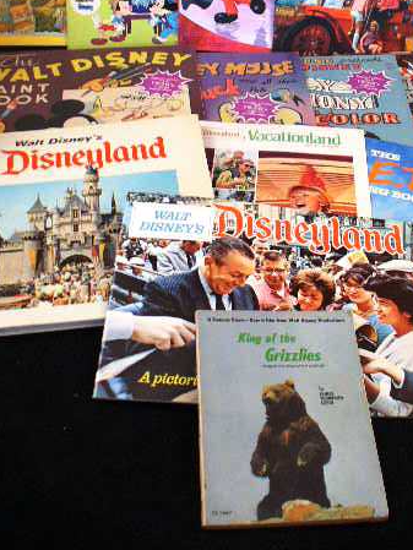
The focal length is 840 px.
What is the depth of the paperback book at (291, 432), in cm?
65.5
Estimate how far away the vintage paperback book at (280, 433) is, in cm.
65.5
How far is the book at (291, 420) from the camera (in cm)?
65.5
